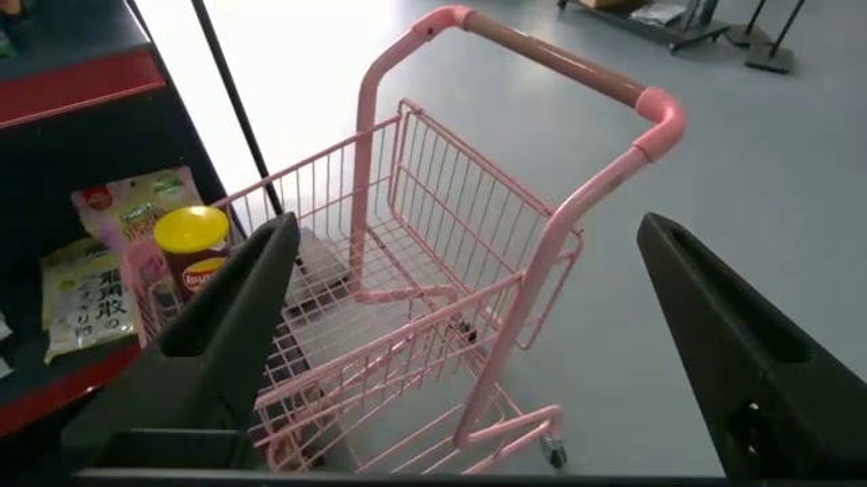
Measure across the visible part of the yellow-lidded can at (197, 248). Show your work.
True size ≈ 6.1 cm
Edges: (166, 262), (225, 237)
Apparent size = √((225 - 166)² + (262 - 237)²) = 64 px
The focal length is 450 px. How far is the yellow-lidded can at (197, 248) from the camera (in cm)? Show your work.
Distance from the camera = focal length × true size / apparent size = 450 × 6.1 / 64 = 42.9 cm
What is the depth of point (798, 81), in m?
2.327
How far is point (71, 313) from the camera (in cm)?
72.7
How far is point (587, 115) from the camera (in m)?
2.101
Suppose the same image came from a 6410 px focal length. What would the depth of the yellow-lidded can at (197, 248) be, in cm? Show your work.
Distance from the camera = focal length × true size / apparent size = 6410 × 6.1 / 64 = 611.0 cm
